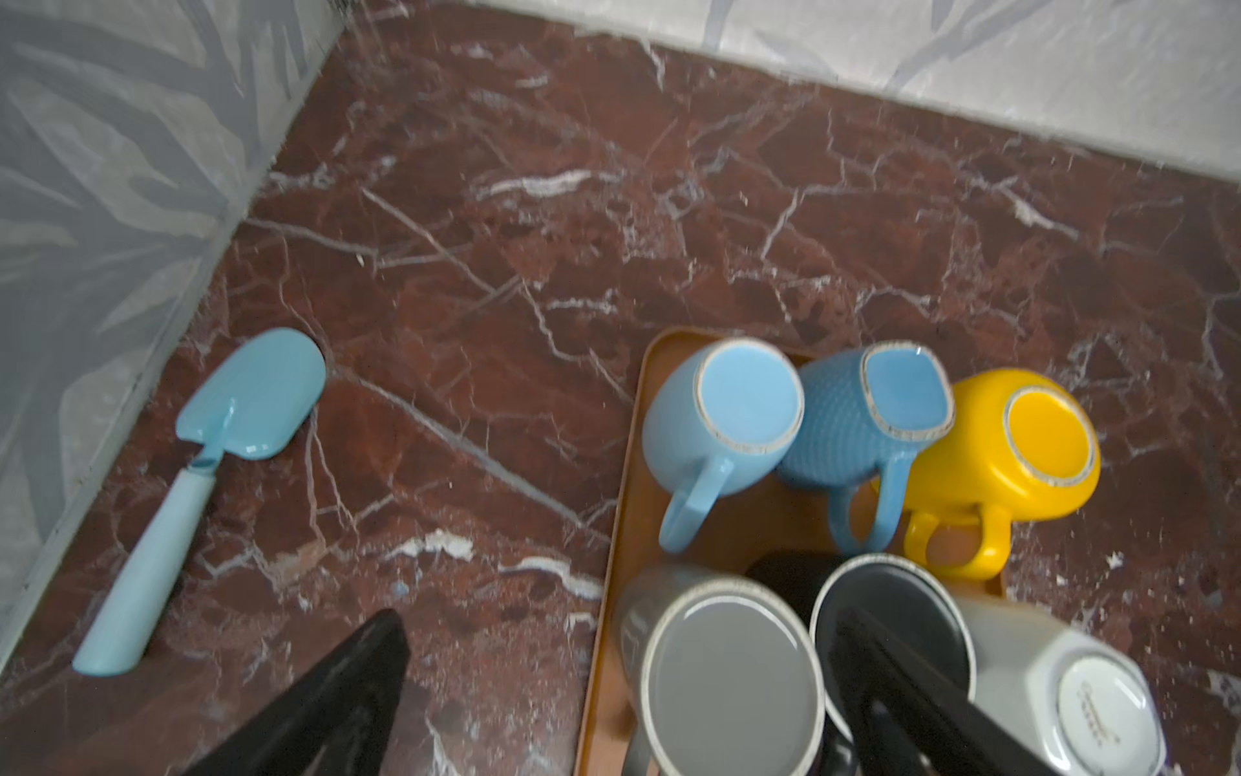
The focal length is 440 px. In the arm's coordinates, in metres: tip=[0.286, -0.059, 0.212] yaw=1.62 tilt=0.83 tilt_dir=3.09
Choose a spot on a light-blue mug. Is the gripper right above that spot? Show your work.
Light-blue mug: at (721, 424)
Where the gripper would land: (580, 586)
Gap right in the image ≈ 0.063 m
Gap up in the image ≈ 0.072 m
Image right, in the arm's axes = (cos(yaw), sin(yaw)) = (cos(1.62), sin(1.62)) = (-0.049, 0.999)
Image up, in the arm's axes = (-sin(yaw), cos(yaw)) = (-0.999, -0.049)
Move = gap right * image right + gap up * image up = 0.063 * (-0.049, 0.999) + 0.072 * (-0.999, -0.049) = (-0.075, 0.059) m
Target = tip + move = (0.286, -0.059) + (-0.075, 0.059) = (0.211, 0.000) m
Distance to move = sqrt((-0.075)^2 + 0.059^2) = 0.095 m
Lined up (within 0.02 m)? 0.095 >= 0.02, so no
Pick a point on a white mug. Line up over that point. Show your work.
White mug: at (1062, 690)
Where the gripper would land: (580, 586)
Gap right in the image ≈ 0.200 m
Gap up in the image ≈ -0.037 m
Image right, in the arm's axes = (cos(yaw), sin(yaw)) = (cos(1.62), sin(1.62)) = (-0.049, 0.999)
Image up, in the arm's axes = (-sin(yaw), cos(yaw)) = (-0.999, -0.049)
Move = gap right * image right + gap up * image up = 0.200 * (-0.049, 0.999) + (-0.037) * (-0.999, -0.049) = (0.027, 0.202) m
Target = tip + move = (0.286, -0.059) + (0.027, 0.202) = (0.313, 0.143) m
Distance to move = sqrt(0.027^2 + 0.202^2) = 0.204 m
Lined up before the move (within 0.02 m)? 0.204 >= 0.02, so no
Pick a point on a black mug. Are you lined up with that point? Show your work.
Black mug: at (825, 586)
Where the gripper would land: (580, 586)
Gap right in the image ≈ 0.110 m
Gap up in the image ≈ 0.003 m
Image right, in the arm's axes = (cos(yaw), sin(yaw)) = (cos(1.62), sin(1.62)) = (-0.049, 0.999)
Image up, in the arm's axes = (-sin(yaw), cos(yaw)) = (-0.999, -0.049)
Move = gap right * image right + gap up * image up = 0.110 * (-0.049, 0.999) + 0.003 * (-0.999, -0.049) = (-0.008, 0.110) m
Target = tip + move = (0.286, -0.059) + (-0.008, 0.110) = (0.278, 0.051) m
Distance to move = sqrt((-0.008)^2 + 0.110^2) = 0.110 m
Lined up (within 0.02 m)? 0.110 >= 0.02, so no
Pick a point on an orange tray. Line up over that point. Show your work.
Orange tray: at (769, 518)
Where the gripper would land: (580, 586)
Gap right in the image ≈ 0.130 m
Gap up in the image ≈ 0.039 m
Image right, in the arm's axes = (cos(yaw), sin(yaw)) = (cos(1.62), sin(1.62)) = (-0.049, 0.999)
Image up, in the arm's axes = (-sin(yaw), cos(yaw)) = (-0.999, -0.049)
Move = gap right * image right + gap up * image up = 0.130 * (-0.049, 0.999) + 0.039 * (-0.999, -0.049) = (-0.045, 0.128) m
Target = tip + move = (0.286, -0.059) + (-0.045, 0.128) = (0.241, 0.069) m
Distance to move = sqrt((-0.045)^2 + 0.128^2) = 0.136 m
Lined up before the move (within 0.02 m)? 0.136 >= 0.02, so no
